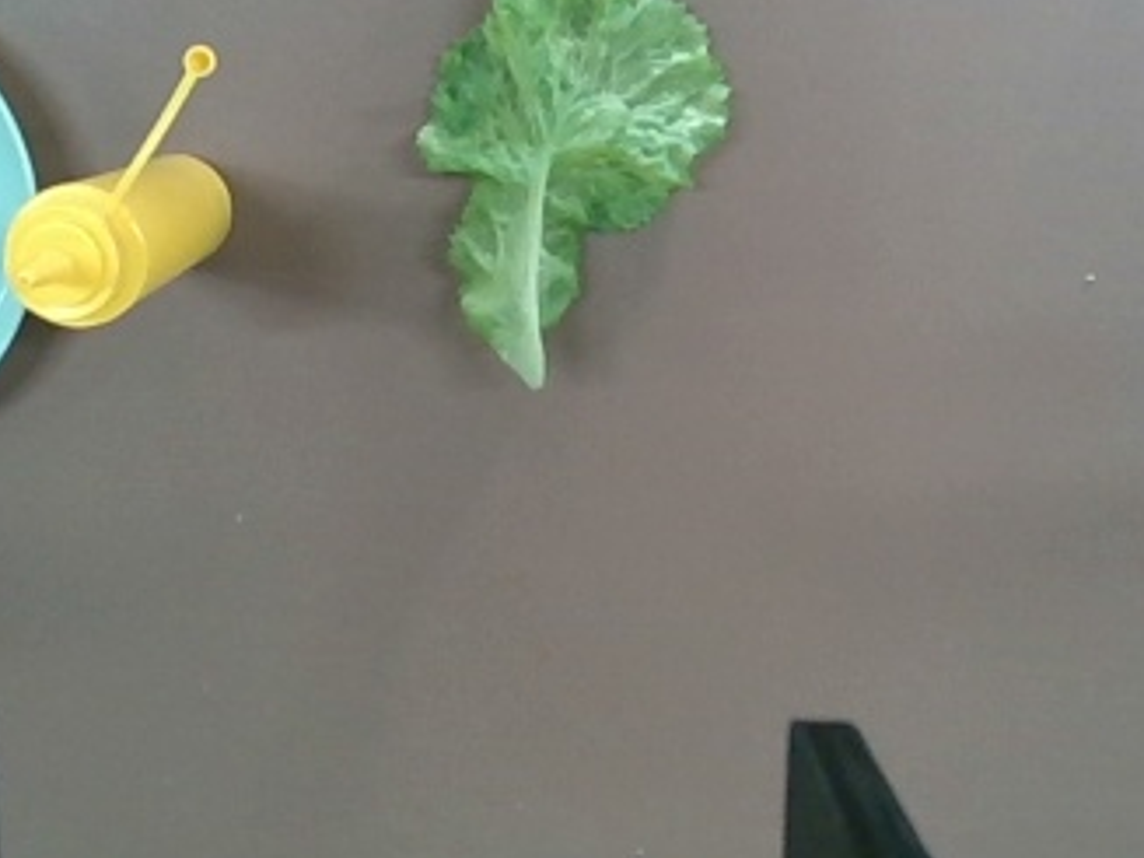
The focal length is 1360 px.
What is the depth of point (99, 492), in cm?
60.4
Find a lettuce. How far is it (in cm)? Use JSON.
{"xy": [568, 131], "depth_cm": 55.0}
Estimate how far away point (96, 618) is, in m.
0.61
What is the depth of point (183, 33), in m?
0.57
